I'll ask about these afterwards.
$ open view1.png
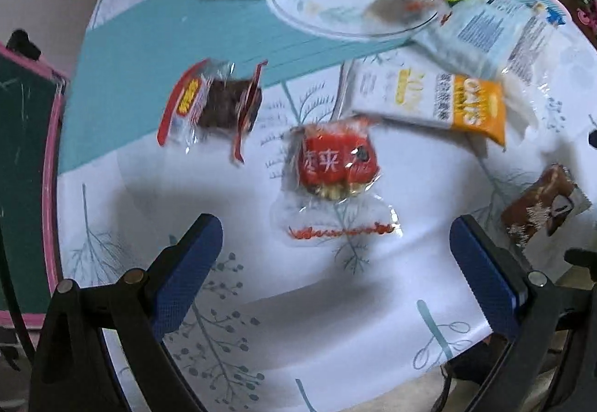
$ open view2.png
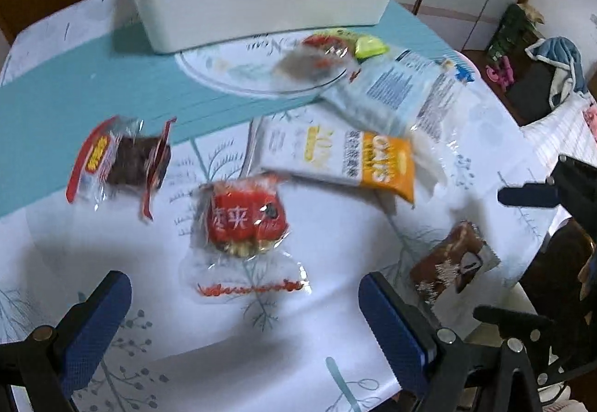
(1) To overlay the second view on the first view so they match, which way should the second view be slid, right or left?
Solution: right
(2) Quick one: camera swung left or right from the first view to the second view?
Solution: right
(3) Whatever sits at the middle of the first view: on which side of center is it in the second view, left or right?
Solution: left
